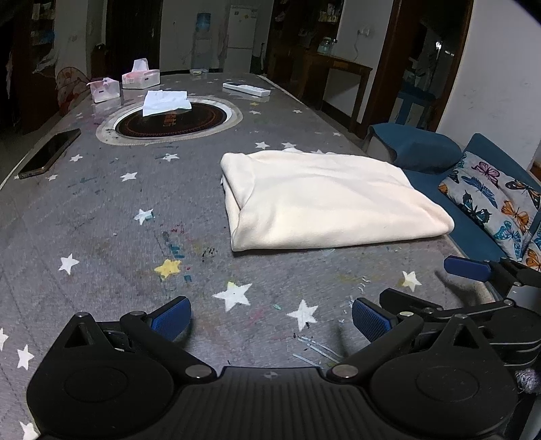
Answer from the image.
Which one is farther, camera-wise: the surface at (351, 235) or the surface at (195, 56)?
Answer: surface at (195, 56)
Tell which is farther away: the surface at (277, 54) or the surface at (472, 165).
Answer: surface at (277, 54)
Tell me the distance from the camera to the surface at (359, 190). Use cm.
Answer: 28.1
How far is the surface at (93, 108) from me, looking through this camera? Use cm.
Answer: 50.1
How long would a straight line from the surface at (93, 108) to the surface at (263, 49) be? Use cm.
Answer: 452.9
